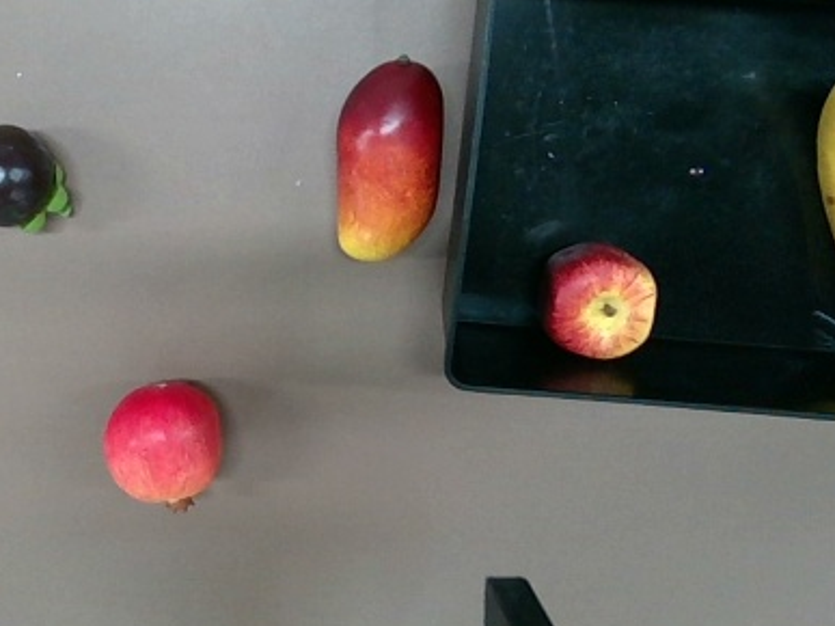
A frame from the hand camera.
A scanner reads this picture one horizontal line at a time, beginning with the bottom line. Which of the apple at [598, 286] or the pomegranate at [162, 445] does it reach first?
Answer:
The pomegranate
Suppose a pointer is wrongly resting on the apple instead of the pomegranate. To fix it, should it slide left or right in the picture?
Answer:
Left
Dragging the mouse pointer from the pomegranate to the apple in this image, which way would it move, right or left?
Answer:
Right
